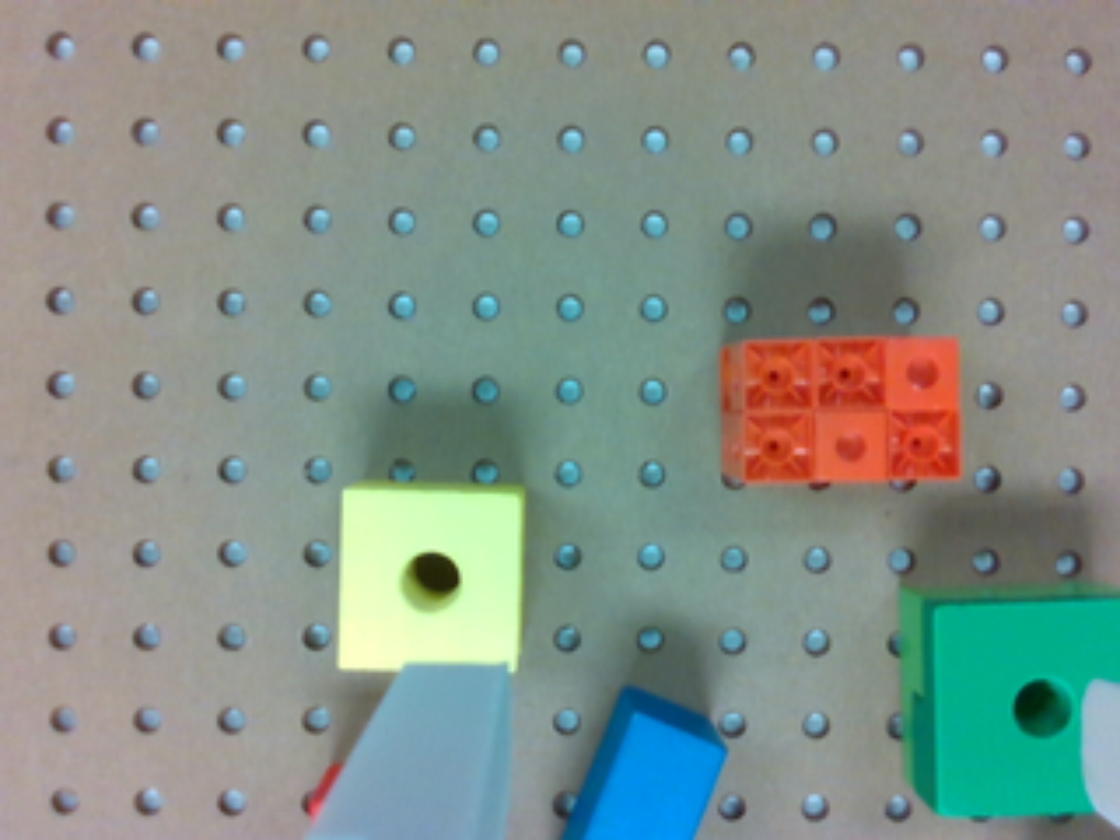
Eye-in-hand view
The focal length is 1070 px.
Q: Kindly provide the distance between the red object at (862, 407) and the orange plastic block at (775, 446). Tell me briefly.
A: 2.5 cm or so.
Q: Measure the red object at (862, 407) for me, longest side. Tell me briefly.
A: Maybe 6.3 cm.
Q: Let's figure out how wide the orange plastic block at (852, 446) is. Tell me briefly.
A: It's about 1.9 cm across.
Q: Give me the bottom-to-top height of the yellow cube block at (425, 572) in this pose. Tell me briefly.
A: I'd say 3.2 cm.
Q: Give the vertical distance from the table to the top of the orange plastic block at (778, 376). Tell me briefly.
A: It reaches 3.7 cm.
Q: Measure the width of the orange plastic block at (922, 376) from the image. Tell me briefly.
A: Looks like 1.8 cm.
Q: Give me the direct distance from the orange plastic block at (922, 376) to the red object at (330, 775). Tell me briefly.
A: My estimate is 20.5 cm.
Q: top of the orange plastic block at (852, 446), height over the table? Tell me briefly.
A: It reaches 3.9 cm.
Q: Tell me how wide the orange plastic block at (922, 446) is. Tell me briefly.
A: I'd estimate 1.8 cm.
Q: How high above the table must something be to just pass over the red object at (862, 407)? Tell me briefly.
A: Its top is 3.9 cm up.
